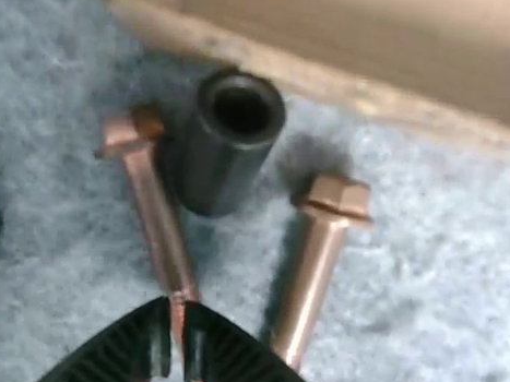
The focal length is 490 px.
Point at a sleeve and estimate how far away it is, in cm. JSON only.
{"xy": [227, 140], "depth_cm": 9.1}
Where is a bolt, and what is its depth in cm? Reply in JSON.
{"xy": [156, 215], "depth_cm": 11.9}
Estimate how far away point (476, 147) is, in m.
0.122
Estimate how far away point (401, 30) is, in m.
0.116
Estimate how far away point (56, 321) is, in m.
0.134
